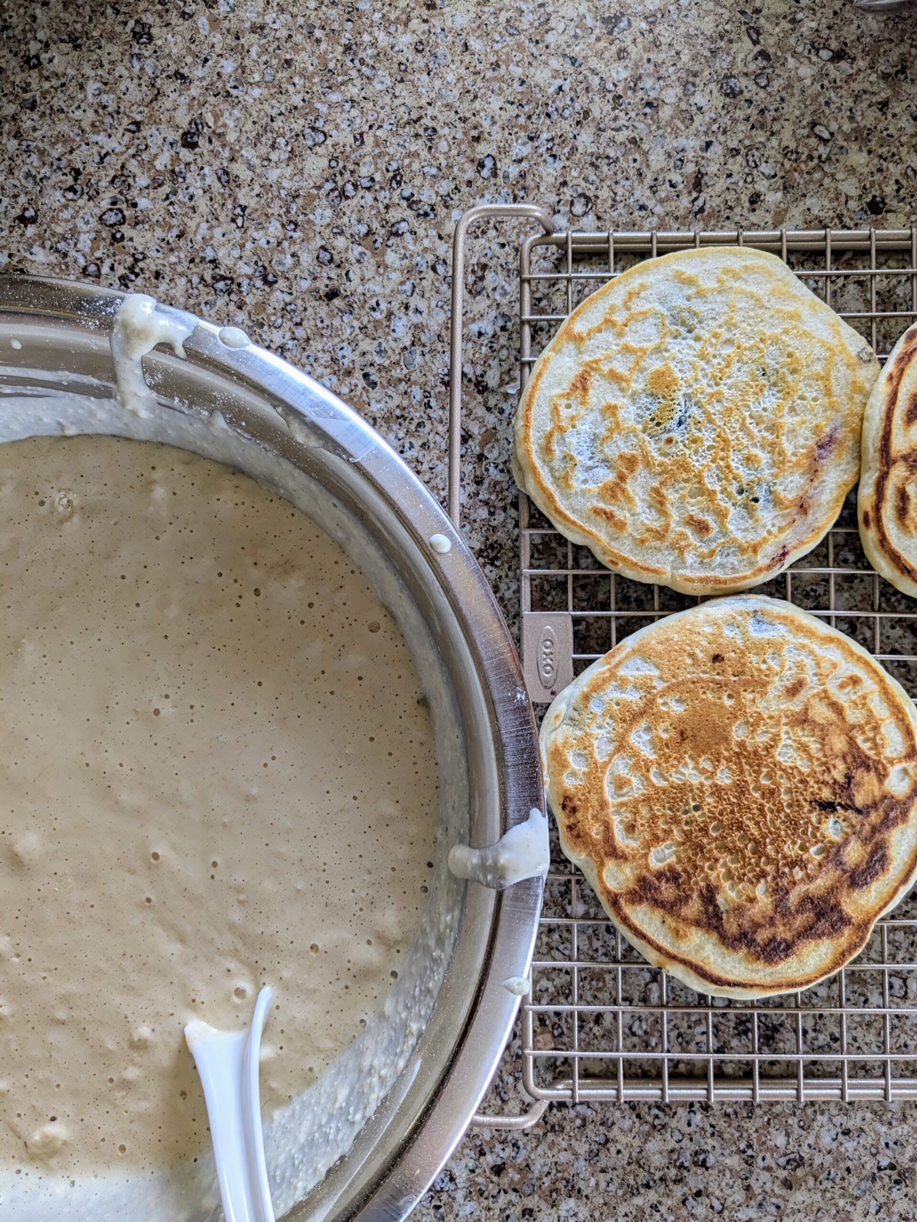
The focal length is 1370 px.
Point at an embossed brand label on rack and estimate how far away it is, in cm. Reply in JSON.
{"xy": [547, 653], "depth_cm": 46.4}
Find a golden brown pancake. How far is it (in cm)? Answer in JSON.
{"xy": [697, 420], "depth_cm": 45.8}
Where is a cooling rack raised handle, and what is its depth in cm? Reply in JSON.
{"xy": [459, 326], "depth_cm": 46.1}
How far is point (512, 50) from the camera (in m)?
0.487
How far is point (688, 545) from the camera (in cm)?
45.6
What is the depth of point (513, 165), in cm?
48.6
